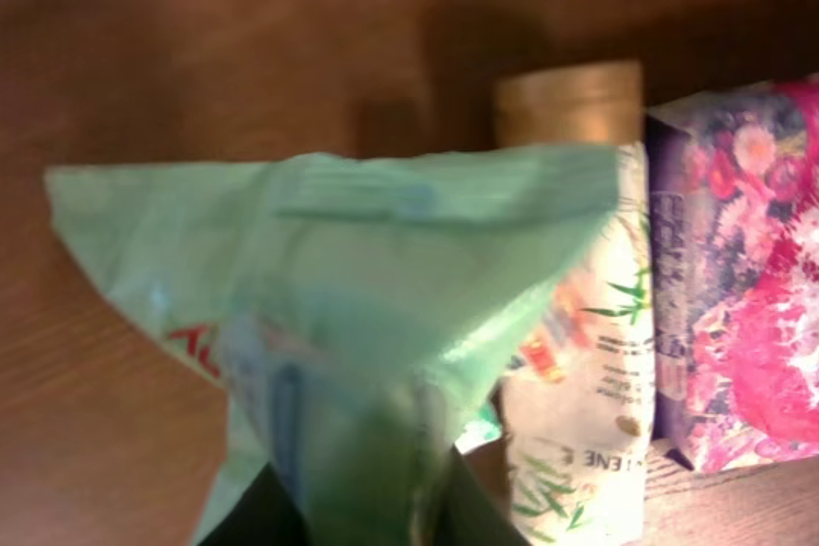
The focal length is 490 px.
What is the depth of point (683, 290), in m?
0.170
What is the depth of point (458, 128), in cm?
20.5
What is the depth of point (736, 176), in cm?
15.9
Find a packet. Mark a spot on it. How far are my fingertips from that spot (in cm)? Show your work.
Where the fingertips would meet: pixel (360, 452), depth ≈ 9.5 cm
Packet: pixel (748, 144), depth ≈ 15.8 cm
Forward = object depth - fingertip depth = 15.8 - 9.5 = 6.3 cm
Right of the fingertips ≈ 12.6 cm
Down from the fingertips ≈ -7.6 cm
Total distance = sqrt(forward^2 + right^2 + down^2) = sqrt(6.3^2 + 12.6^2 + (-7.6)^2) = 16.0 cm
